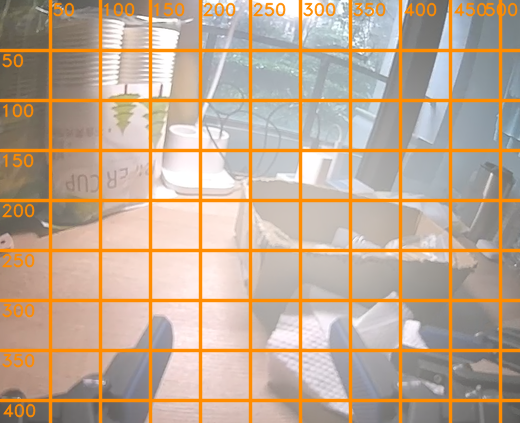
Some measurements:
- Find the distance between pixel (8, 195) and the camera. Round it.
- 23 cm
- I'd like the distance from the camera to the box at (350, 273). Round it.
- 24 cm
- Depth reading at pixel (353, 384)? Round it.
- 8 cm
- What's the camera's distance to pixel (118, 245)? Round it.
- 27 cm
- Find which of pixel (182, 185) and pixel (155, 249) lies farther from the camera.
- Pixel (182, 185)
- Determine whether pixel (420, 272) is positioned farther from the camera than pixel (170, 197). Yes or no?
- No
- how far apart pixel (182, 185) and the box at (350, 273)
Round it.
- 26 cm
